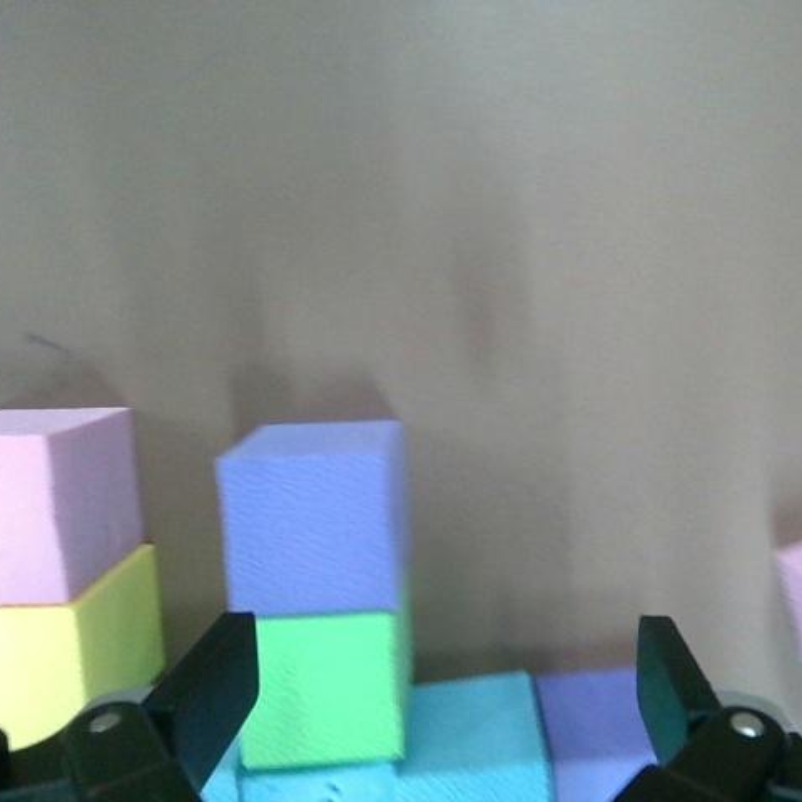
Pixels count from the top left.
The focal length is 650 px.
1. Scanning the photo from top to bottom, which of the green block near (336, 672) or the purple block near (313, 493) would you reach last?
The green block.
2. In a mirrored, selfie-style preview of this shot, which way from the pink block near (42, 480) is the green block near (336, 672): left or right?
Left.
3. If a robot asked for the item further right, in the camera's view, chose wrongly, which did it take, the purple block near (313, 493) or the pink block near (42, 480)?
The pink block.
4. If the picture loses rows of pixels from its top, does the green block near (336, 672) outlast the pink block near (42, 480)?
Yes.
5. During a right-to-left gripper sweep in the camera's view, is the purple block near (313, 493) reached after or before the gripper's present spot?
After.
